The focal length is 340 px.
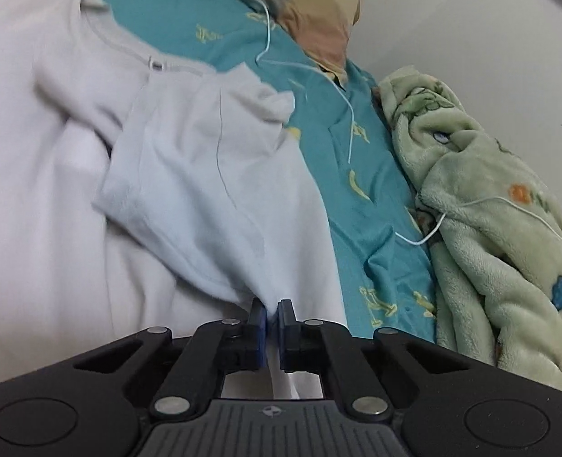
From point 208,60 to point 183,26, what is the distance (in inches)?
2.80

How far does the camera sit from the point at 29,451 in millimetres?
38

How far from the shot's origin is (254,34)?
18.70 inches

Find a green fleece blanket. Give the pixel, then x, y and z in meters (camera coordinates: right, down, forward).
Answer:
[509, 237], at (0.324, 0.013, 0.401)

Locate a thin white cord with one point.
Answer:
(353, 122)

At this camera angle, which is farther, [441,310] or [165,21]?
[441,310]

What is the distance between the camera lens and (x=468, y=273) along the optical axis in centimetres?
41.5

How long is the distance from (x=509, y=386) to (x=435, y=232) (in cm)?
49.6

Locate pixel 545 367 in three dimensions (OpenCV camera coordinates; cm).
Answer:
(30.3, 15.8, 27.2)

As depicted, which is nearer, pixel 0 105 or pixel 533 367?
pixel 0 105

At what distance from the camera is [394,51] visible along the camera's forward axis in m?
1.174

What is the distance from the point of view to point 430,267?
1.554ft

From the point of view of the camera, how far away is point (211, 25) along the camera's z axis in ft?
1.309

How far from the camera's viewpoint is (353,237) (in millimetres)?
342

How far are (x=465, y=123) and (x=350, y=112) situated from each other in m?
0.268

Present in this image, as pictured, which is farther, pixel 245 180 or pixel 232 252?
pixel 245 180

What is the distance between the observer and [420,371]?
71mm

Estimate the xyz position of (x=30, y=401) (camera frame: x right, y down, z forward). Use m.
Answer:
(-0.054, 0.038, 0.051)

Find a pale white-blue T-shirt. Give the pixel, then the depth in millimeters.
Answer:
(43, 146), 148 millimeters

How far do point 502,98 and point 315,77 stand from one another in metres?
0.653

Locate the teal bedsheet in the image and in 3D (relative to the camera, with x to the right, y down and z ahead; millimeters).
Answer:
[364,201], at (108, -35, 430)
